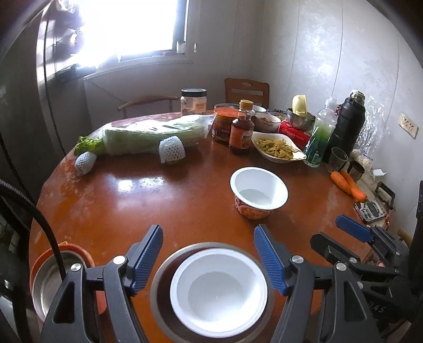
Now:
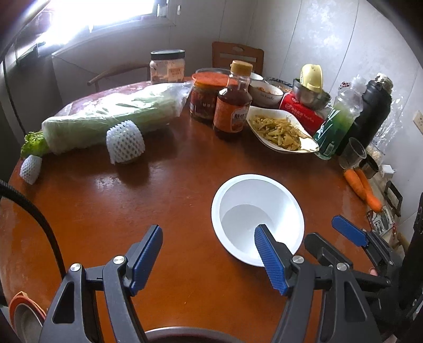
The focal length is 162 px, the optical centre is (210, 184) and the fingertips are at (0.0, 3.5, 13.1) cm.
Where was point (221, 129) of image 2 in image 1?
[234, 146]
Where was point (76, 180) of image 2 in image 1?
[129, 174]
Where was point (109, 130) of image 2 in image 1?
[162, 140]
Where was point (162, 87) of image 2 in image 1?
[195, 117]
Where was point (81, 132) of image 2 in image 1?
[138, 140]
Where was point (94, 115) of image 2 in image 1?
[148, 130]
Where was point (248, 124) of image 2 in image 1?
[253, 143]
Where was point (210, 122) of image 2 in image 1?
[226, 143]
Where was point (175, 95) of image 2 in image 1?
[204, 123]
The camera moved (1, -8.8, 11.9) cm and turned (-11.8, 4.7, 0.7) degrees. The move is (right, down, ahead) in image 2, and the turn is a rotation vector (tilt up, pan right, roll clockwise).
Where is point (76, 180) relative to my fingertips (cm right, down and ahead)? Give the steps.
Match in image 1: (129, 174)
Lens distortion: significant, but it mostly cancels in the depth
Without the rotation = (129, 174) rotated by (11.8, -4.7, -0.7) degrees = (108, 139)
Shift in y = 139 - 180 = -41 px
Pixels from centre = 139 - 184 = -45 px
Depth = (focal length × move down - pixels from centre × move ahead) / shift = (162 × (-8.8) - (-45) × 11.9) / (-41) = (-1425.6 - (-535.5)) / (-41) = -890.1 / (-41) = 21.7 cm
Right of the camera ≈ -24.0 cm
Down from the camera ≈ -0.6 cm
From the fingertips = (right, down, depth) - fingertips = (-24.0, -0.6, 21.7) - (0.0, 3.5, 13.1) = (-24.0, -4.1, 8.6) cm
Is that point where the fingertips would close? no
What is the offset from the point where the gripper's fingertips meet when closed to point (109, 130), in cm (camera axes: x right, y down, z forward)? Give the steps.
Match in image 1: (162, 140)
Lens distortion: too large to triangulate
Depth by eye ≈ 19.9 cm
Right of the camera ≈ -15.1 cm
Down from the camera ≈ -8.0 cm
From the fingertips = (right, down, depth) - fingertips = (-15.1, -8.0, 19.9) - (0.0, 3.5, 13.1) = (-15.1, -11.5, 6.8) cm
Is that point where the fingertips would close? no
